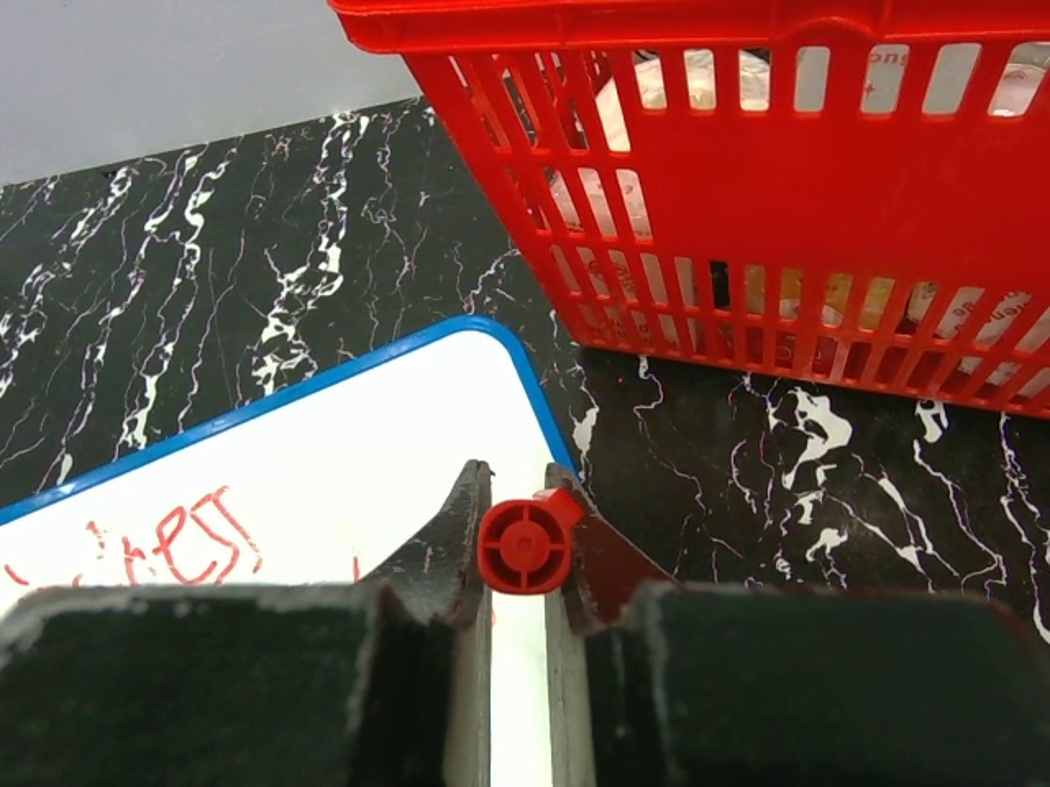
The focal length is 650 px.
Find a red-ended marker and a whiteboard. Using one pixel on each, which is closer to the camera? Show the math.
Red-ended marker: at (527, 533), depth ≈ 9.6 cm
Whiteboard: at (301, 487), depth ≈ 23.6 cm
Comparison: 9.6 < 23.6
Closer to the camera: red-ended marker
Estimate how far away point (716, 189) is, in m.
0.23
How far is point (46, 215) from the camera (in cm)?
61.6
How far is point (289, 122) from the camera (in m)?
0.59
